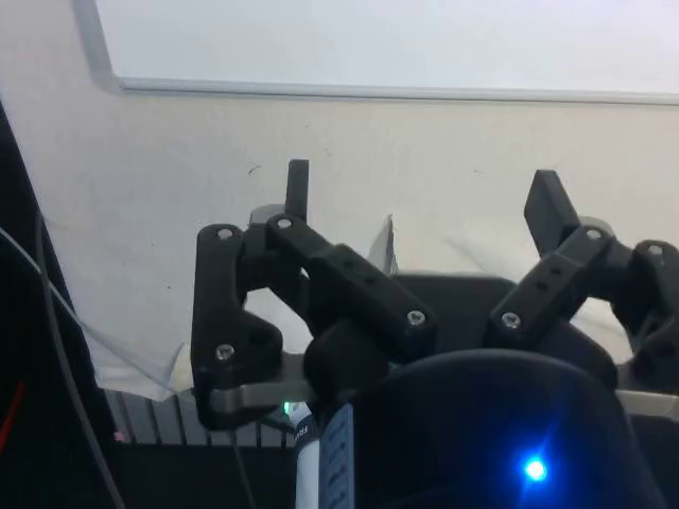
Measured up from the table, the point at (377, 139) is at 0.0 in.
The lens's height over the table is 20.2 in.
